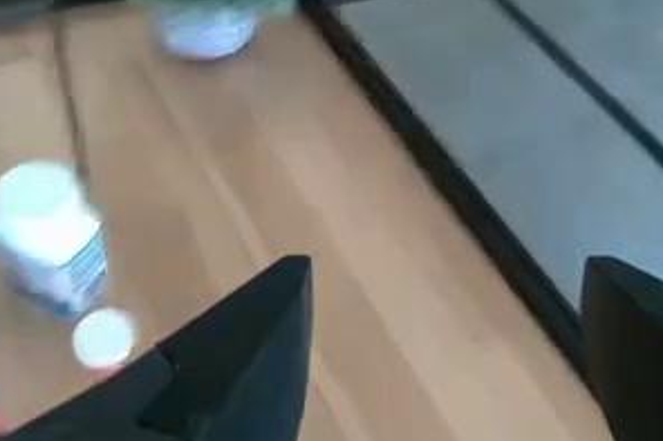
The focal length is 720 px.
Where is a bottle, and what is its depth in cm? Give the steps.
Pixel: (45, 224)
Edge pixels: (5, 262), (97, 215)
Size in pixels = sqrt((97 - 5)**2 + (262 - 215)**2) = 103 px
Actual size ~ 5.2 cm
Distance = focal length * actual size / size in pixels = 720 * 5.2 / 103 = 36.3 cm
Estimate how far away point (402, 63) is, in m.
2.025
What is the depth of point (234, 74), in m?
0.627
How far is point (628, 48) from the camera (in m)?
2.307
